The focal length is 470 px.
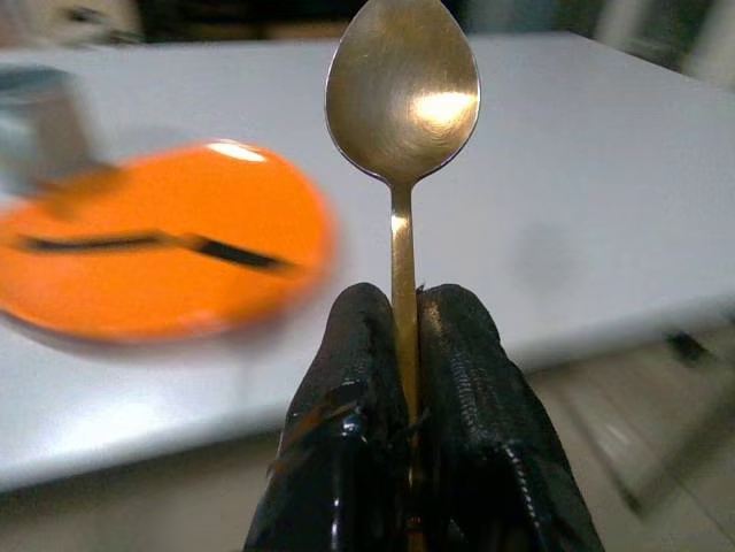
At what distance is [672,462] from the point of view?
0.879m

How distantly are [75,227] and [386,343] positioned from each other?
333 mm

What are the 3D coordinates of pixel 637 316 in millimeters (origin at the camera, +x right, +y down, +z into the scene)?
(182, 31, 313)

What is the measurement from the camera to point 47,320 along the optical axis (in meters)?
0.260

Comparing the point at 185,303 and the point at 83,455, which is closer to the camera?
the point at 83,455

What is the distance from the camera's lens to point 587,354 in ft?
0.951

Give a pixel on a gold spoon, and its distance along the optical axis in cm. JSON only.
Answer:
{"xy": [402, 86], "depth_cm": 11.7}

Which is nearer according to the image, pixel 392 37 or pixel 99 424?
pixel 392 37

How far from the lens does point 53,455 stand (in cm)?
21.2

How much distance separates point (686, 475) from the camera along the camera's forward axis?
875 millimetres

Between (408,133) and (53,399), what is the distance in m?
0.226

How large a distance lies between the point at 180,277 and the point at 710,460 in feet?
3.368

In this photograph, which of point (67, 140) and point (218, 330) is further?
point (67, 140)

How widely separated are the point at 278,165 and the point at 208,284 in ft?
0.480

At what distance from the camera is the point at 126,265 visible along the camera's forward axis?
30.2 cm

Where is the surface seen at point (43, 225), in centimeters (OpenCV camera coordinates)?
(-22.8, -3.1, 32.5)

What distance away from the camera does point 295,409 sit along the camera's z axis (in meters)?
0.064

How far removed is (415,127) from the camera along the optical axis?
4.60 inches
